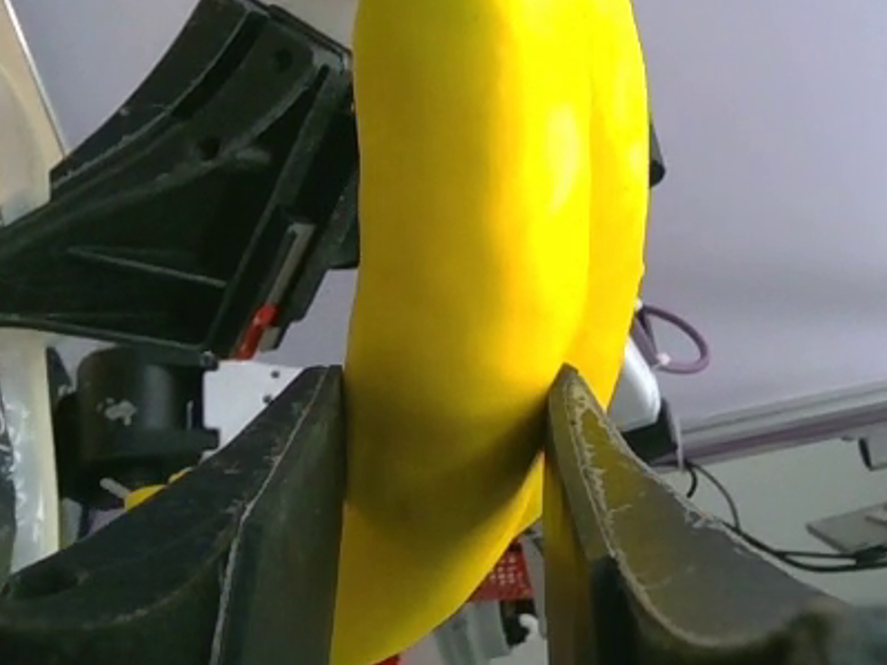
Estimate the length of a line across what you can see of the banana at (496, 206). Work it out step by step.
Real span ≈ 3.2 cm
Edges: (357, 202), (588, 210)
Span in pixels = √((588 - 357)² + (210 - 202)²) = 231 px
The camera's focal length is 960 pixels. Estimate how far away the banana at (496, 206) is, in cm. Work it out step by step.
Depth = focal length × real span / span in pixels = 960 × 3.2 / 231 = 13.3 cm
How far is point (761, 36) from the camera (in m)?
0.761
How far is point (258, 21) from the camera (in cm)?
28.3
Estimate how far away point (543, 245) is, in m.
0.129
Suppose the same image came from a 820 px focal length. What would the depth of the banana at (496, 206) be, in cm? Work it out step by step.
Depth = focal length × real span / span in pixels = 820 × 3.2 / 231 = 11.4 cm
